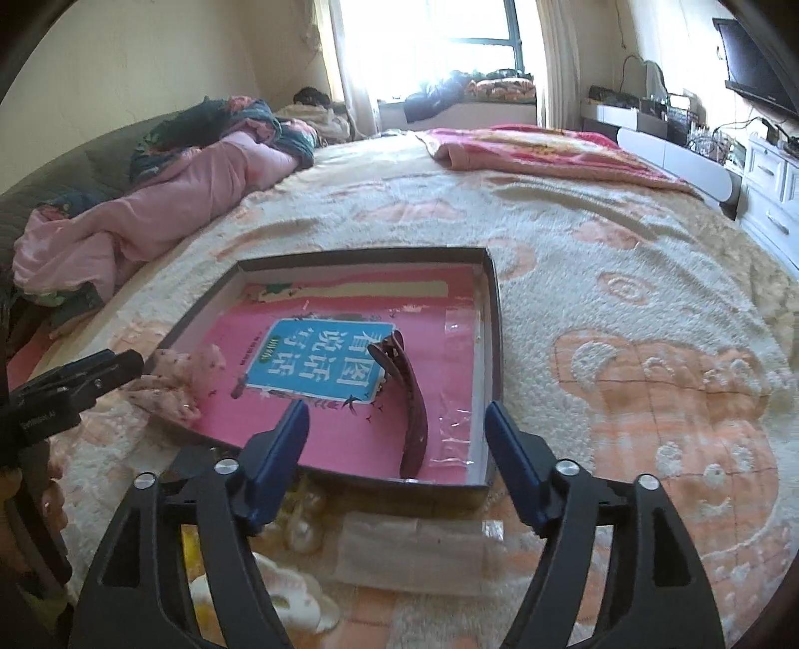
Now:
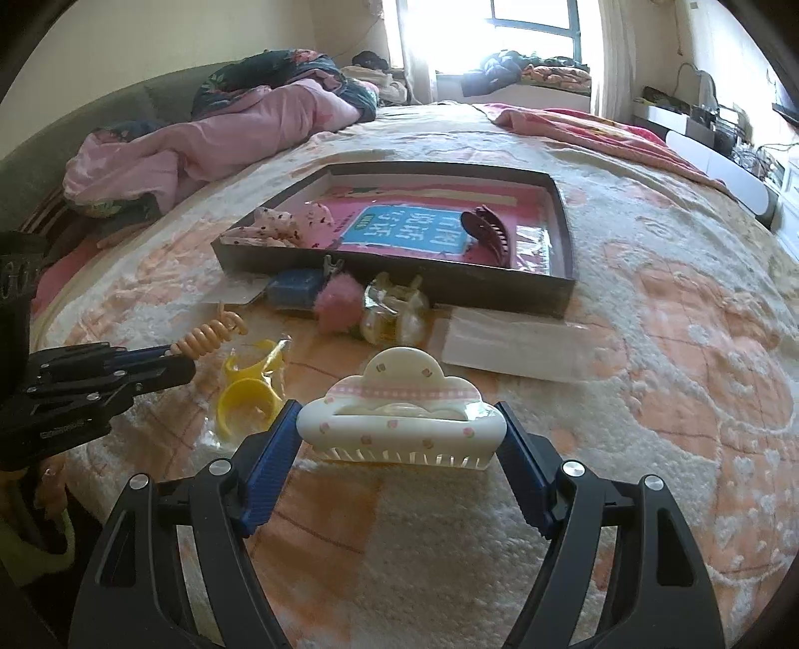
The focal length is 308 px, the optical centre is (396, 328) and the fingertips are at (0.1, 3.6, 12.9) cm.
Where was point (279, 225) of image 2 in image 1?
[176, 371]
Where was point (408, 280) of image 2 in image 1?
[295, 483]
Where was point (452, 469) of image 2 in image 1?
out of view
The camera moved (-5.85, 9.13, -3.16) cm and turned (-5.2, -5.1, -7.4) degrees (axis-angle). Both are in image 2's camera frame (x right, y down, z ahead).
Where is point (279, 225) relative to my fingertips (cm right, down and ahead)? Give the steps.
In image 1: (176, 371)
Lens distortion: too large to triangulate
Depth by eye ≈ 26.8 cm
Right of the camera ≈ -11.2 cm
Down from the camera ≈ -9.8 cm
Offset = (right, down, depth) - fingertips = (-11.2, -9.8, 26.8) - (0.1, 3.6, 12.9) = (-11.3, -13.4, 13.9) cm
Between the fingers? no
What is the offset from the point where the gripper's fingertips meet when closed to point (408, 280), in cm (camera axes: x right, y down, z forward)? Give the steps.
In image 1: (295, 483)
Lens distortion: too large to triangulate
Depth by eye ≈ 19.3 cm
Right of the camera = (x - centre x) · depth / focal length = (408 - 396) · 19.3 / 308 = 0.8 cm
Down from the camera = (y - centre y) · depth / focal length = (280 - 328) · 19.3 / 308 = -3.0 cm
Offset = (right, down, depth) - fingertips = (0.8, -3.0, 19.3) - (0.1, 3.6, 12.9) = (0.7, -6.6, 6.4) cm
Between the fingers? no
